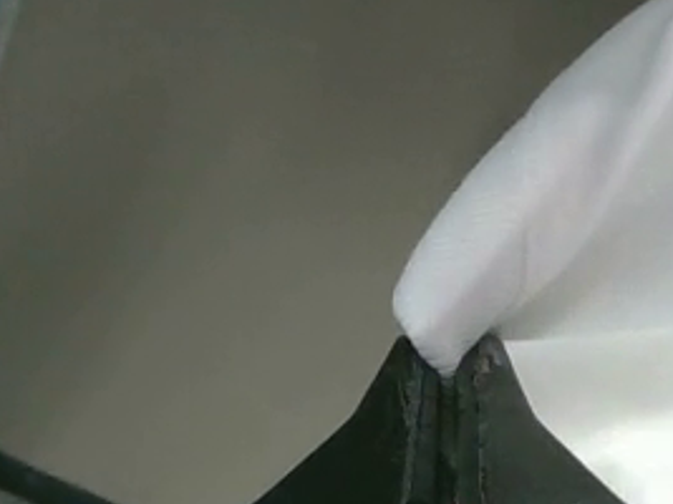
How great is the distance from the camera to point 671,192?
0.203 metres

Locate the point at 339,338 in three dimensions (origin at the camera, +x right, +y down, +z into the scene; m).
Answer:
(0.001, 0.023, 0.266)

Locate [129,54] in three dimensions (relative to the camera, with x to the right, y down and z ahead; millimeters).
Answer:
(-46, -45, 228)

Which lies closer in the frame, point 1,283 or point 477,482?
point 477,482

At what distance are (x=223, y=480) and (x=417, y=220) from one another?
4.33 inches

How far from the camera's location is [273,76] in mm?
226

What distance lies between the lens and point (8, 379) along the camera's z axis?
288 millimetres

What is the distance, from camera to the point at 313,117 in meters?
0.231

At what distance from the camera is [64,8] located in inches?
8.80

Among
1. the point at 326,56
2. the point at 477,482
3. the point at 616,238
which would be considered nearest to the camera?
the point at 477,482

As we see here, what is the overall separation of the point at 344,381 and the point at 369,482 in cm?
18.6

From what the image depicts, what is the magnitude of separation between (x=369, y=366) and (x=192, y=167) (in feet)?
0.240

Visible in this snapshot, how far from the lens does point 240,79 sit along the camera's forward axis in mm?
228

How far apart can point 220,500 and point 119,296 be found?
7.8 centimetres

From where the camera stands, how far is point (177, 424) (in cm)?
29.1

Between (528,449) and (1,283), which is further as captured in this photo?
(1,283)

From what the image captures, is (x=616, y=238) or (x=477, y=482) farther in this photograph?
(x=616, y=238)

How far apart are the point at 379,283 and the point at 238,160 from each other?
48 mm

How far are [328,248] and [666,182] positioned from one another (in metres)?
0.087

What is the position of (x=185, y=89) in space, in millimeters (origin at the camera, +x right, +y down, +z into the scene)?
(-34, -38, 231)

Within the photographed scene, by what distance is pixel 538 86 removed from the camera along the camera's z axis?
0.220 m

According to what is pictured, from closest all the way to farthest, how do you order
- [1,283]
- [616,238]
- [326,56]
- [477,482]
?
1. [477,482]
2. [616,238]
3. [326,56]
4. [1,283]

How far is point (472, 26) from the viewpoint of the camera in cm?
21.4
